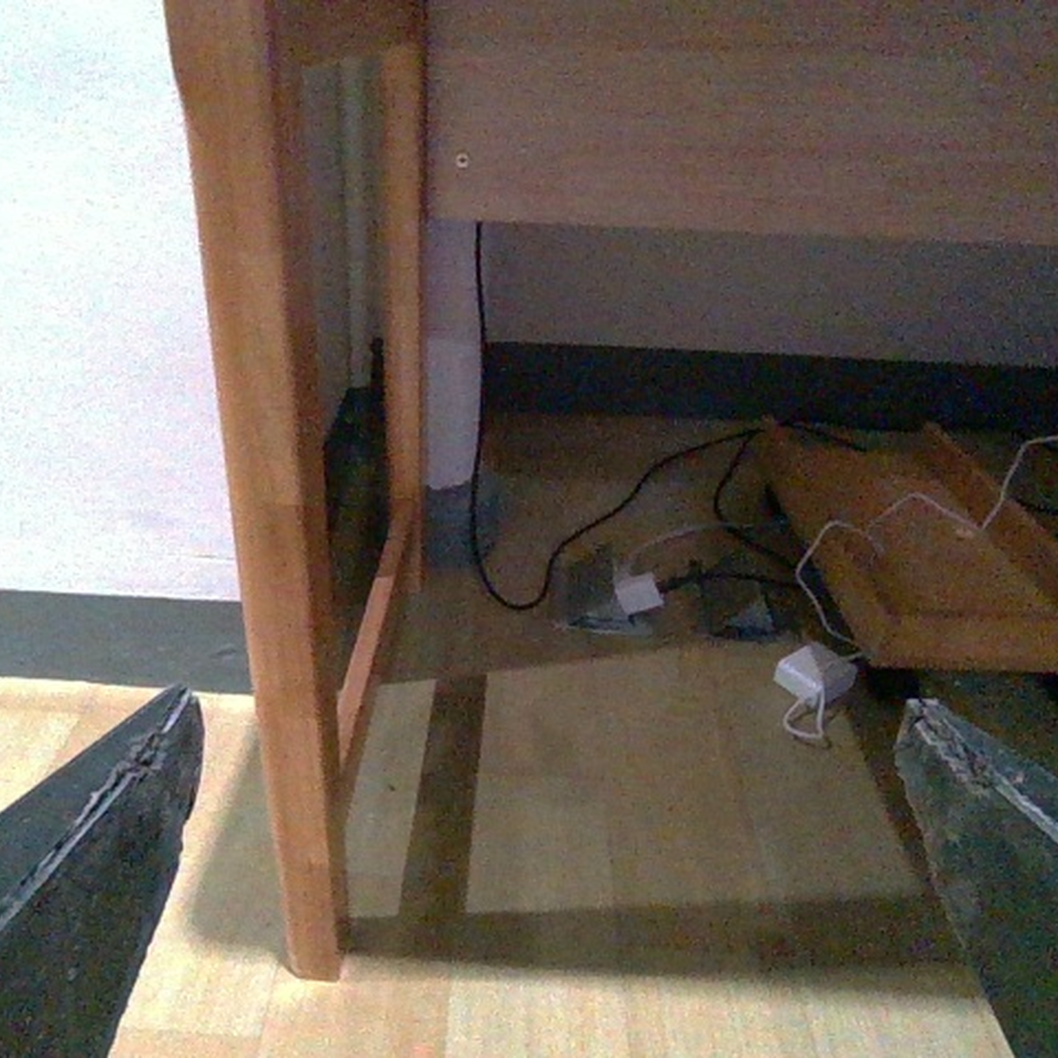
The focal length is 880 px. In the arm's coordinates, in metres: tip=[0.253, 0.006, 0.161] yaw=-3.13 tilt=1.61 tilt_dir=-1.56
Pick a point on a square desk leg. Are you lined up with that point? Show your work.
Square desk leg: pixel (263, 441)
Going straight down, the gripper lands: below the picture
Offset right in the picture ≈ -0.097 m
Offset up in the picture ≈ 0.285 m
Picture right, in the arm's axes = (cos(yaw), sin(yaw)) = (cos(-3.13), sin(-3.13)) = (-1.000, -0.012)
Picture up, in the arm's axes = (-sin(yaw), cos(yaw)) = (0.012, -1.000)
Move = offset right × picture right + offset up × picture up = -0.097 × (-1.000, -0.012) + 0.285 × (0.012, -1.000) = (0.100, -0.284) m
Target = tip + move = (0.253, 0.006) + (0.100, -0.284) = (0.353, -0.278) m
Length of the move = √(0.100² + (-0.284)²) = 0.301 m
Lined up (within 0.02 m)? 0.301 ≥ 0.02, so no
